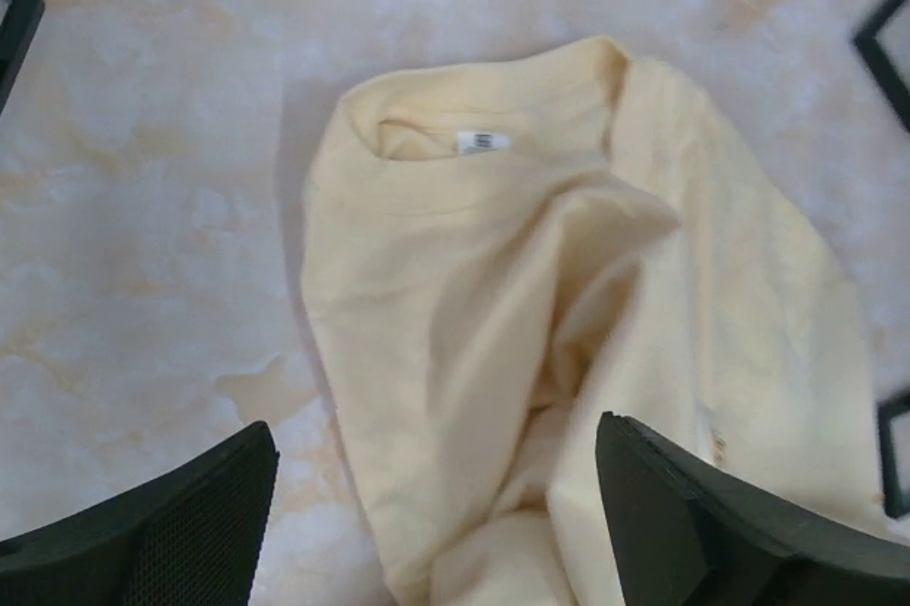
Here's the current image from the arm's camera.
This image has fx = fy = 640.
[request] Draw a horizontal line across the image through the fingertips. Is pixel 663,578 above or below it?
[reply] below
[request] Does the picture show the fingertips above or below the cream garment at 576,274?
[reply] below
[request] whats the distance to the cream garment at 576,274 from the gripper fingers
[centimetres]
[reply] approx. 13.6 cm
